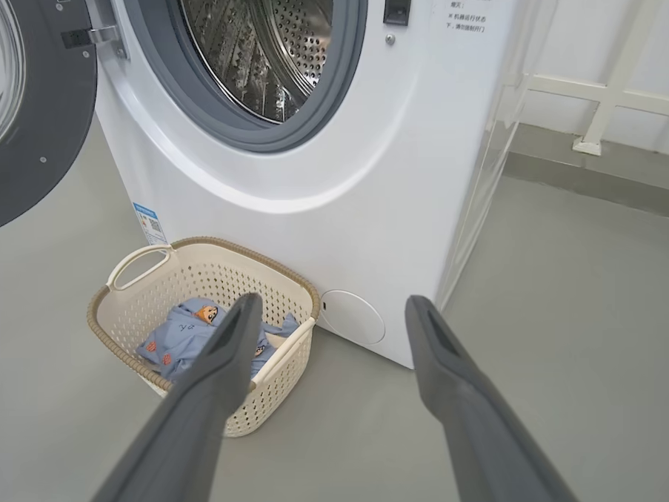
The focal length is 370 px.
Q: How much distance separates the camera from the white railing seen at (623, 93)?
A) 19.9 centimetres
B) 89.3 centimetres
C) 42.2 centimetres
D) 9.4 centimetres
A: B
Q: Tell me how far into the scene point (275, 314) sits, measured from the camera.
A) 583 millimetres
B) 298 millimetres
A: A
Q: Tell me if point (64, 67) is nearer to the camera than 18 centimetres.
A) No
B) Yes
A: A
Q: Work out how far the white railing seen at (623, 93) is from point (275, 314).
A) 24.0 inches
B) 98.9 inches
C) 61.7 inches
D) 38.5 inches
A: D
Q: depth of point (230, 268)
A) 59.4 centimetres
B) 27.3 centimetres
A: A
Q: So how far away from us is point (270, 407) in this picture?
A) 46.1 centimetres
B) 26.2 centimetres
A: A
